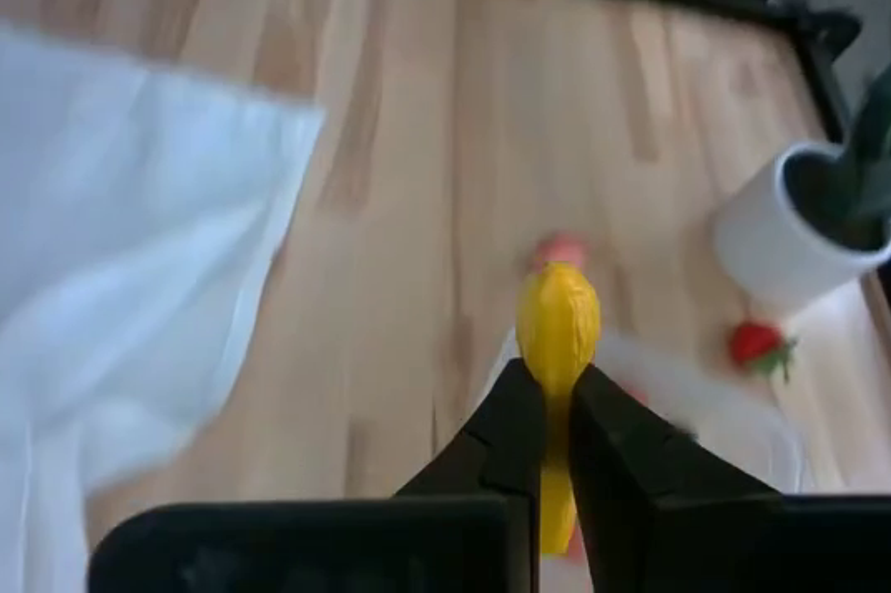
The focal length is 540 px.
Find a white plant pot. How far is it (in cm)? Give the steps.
Position in the image: (783, 261)
Opposite edges: (755, 176), (844, 283)
Size in pixels = sqrt((844 - 755)**2 + (283 - 176)**2) = 139 px
True size ~ 9.4 cm
Depth = focal length * true size / size in pixels = 540 * 9.4 / 139 = 36.5 cm
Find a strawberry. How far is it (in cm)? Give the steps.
Position in the image: (760, 346)
Opposite edges: (756, 371), (768, 326)
Size in pixels = sqrt((768 - 756)**2 + (371 - 326)**2) = 47 px
True size ~ 3.0 cm
Depth = focal length * true size / size in pixels = 540 * 3.0 / 47 = 34.5 cm
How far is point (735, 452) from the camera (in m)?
0.311
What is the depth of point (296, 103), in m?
0.366
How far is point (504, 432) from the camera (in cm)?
7.3
